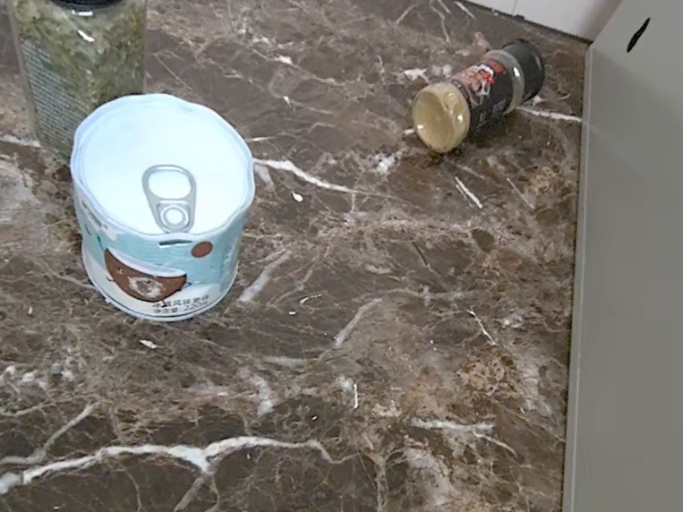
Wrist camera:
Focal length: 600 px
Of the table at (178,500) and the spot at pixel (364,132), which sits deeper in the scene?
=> the spot at pixel (364,132)
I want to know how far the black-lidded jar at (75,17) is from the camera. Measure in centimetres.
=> 26.4 cm
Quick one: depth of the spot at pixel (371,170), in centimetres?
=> 39.1 cm
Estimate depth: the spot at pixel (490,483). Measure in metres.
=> 0.296 m
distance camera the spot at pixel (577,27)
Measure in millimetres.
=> 581 mm
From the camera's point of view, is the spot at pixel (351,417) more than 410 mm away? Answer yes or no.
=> no
